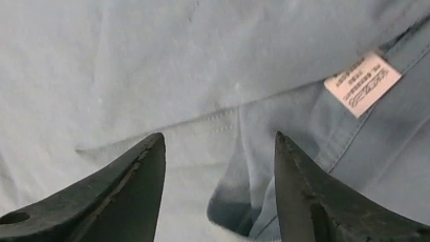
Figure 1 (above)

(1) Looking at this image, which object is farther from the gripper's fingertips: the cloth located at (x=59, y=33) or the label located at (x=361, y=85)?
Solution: cloth
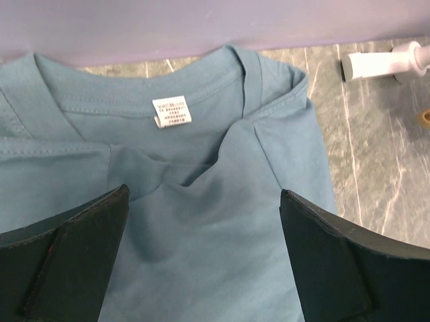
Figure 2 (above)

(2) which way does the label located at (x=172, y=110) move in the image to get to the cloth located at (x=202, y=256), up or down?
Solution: down
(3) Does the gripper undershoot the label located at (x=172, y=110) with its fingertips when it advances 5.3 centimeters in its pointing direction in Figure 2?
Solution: Yes.
